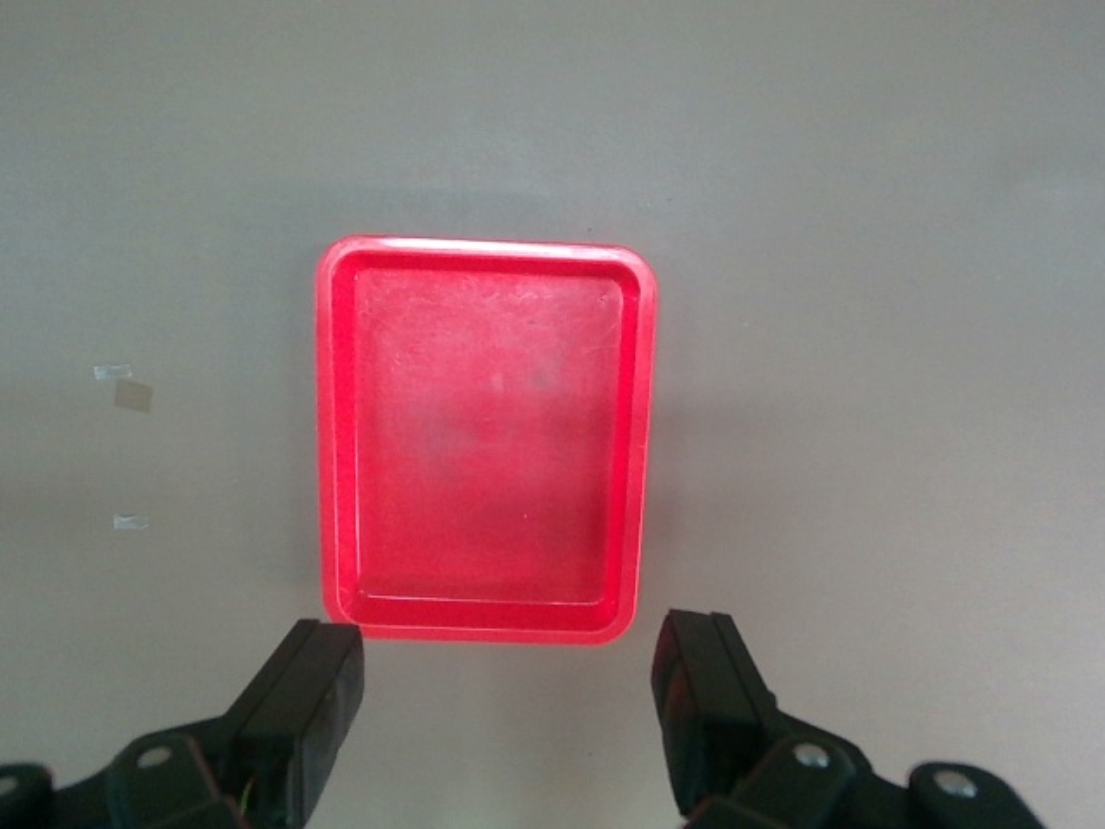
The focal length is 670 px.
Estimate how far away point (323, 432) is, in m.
0.535
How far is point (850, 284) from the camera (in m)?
0.547
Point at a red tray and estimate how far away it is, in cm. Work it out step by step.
Position in the image: (486, 367)
Opposite edges: (472, 639), (488, 242)
Apparent size = √((488 - 472)² + (639 - 242)²) = 397 px
Real size ≈ 33.1 cm
Depth = focal length × real size / apparent size = 670 × 33.1 / 397 = 55.9 cm
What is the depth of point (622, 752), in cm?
62.3
